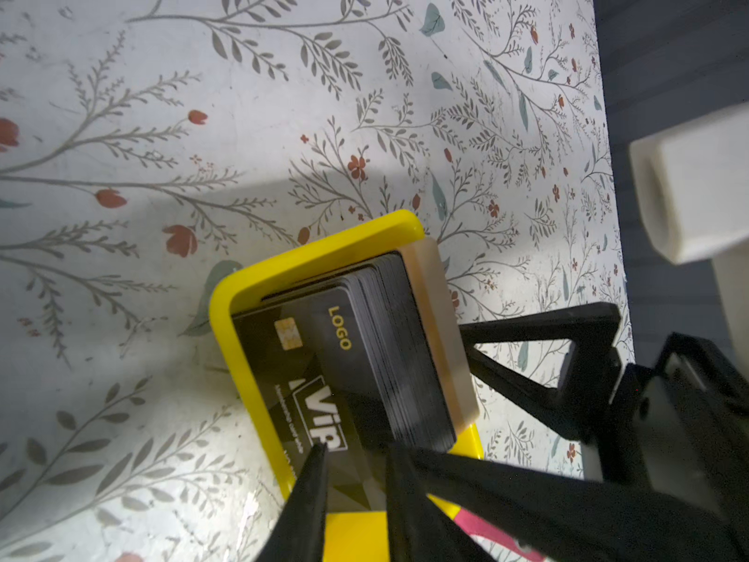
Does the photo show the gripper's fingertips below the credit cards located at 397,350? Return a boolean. true
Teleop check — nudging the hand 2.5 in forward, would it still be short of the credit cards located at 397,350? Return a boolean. false
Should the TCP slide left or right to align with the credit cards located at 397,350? right
